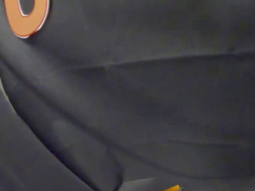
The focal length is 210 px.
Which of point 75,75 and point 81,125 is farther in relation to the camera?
point 81,125

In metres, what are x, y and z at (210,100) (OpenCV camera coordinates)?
(0.194, 0.014, 0.458)

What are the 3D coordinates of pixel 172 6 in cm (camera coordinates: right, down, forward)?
(6.5, -18.9, 35.4)

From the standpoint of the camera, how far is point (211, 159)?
2.053ft

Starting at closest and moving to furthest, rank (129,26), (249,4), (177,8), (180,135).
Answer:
1. (249,4)
2. (177,8)
3. (129,26)
4. (180,135)

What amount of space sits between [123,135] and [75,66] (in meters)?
0.319

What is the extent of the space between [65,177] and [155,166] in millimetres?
471

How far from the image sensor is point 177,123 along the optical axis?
0.571 metres

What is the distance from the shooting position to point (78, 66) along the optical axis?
0.600 metres

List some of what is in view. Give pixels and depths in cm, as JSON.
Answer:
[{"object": "black cloth wall", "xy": [229, 95], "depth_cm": 42.2}]

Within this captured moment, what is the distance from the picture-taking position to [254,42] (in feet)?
1.030

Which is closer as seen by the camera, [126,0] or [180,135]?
[126,0]

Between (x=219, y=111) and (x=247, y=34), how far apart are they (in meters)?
0.239

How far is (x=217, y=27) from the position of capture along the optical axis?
1.098 ft

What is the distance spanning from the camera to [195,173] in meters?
0.739

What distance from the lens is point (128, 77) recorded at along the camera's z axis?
53.3 centimetres

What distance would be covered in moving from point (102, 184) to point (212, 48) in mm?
982

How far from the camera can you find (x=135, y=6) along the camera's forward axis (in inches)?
15.51
